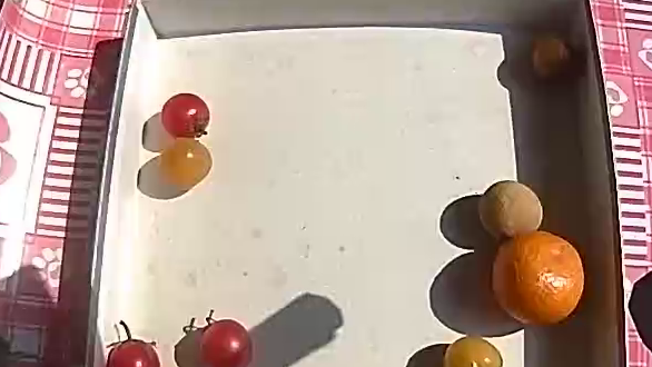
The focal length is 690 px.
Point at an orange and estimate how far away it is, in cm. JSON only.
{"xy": [539, 274], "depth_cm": 25.5}
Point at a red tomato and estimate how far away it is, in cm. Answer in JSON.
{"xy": [186, 113], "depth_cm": 30.0}
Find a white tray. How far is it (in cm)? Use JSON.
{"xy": [359, 98], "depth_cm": 31.3}
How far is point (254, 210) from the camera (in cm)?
30.7
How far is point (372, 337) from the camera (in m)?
0.29
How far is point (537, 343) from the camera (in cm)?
28.2
